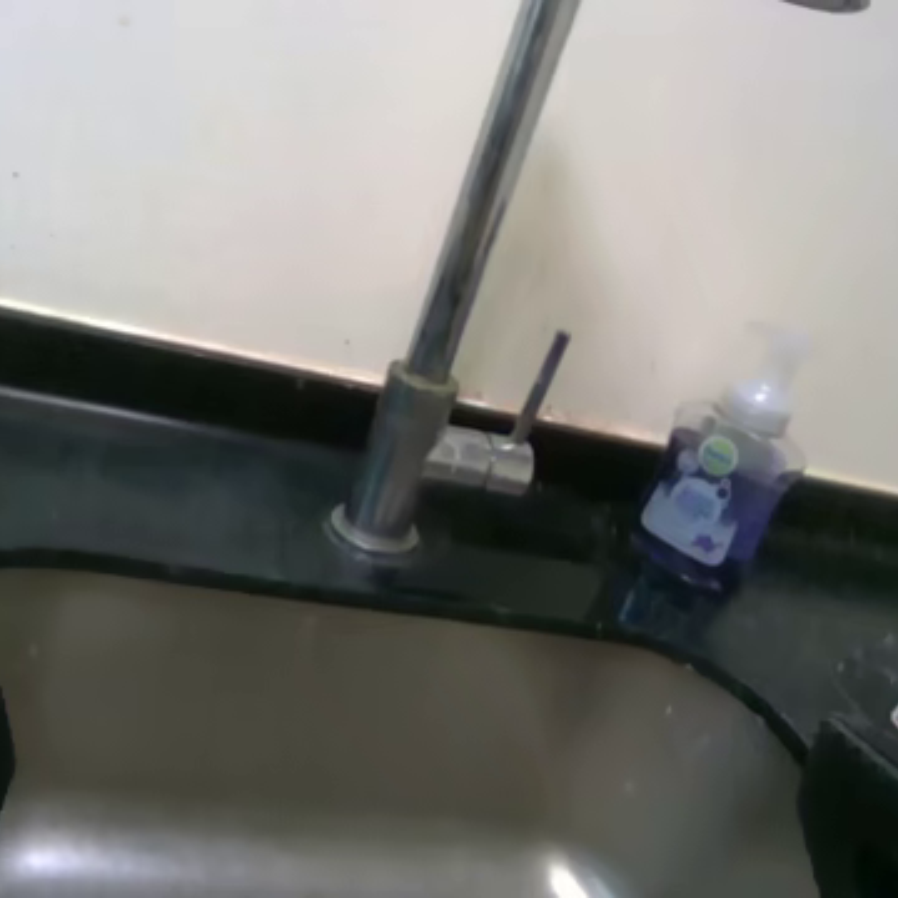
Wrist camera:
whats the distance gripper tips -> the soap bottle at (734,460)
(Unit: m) 0.424 m
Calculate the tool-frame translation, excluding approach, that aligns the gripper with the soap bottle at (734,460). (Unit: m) right: 0.185 m, down: 0.154 m
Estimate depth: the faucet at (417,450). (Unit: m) 0.393 m
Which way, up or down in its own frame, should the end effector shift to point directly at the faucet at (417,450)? down
